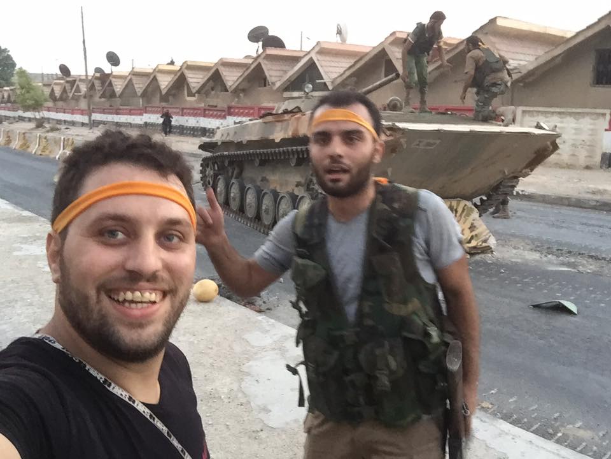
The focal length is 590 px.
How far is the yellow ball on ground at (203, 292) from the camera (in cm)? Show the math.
Opposite edges: (191, 291), (218, 291)
True size ≈ 25.1 cm
Size in the image = 218 − 191 = 27 px
Depth = focal length × true size / size in the image = 590 × 25.1 / 27 = 548.5 cm
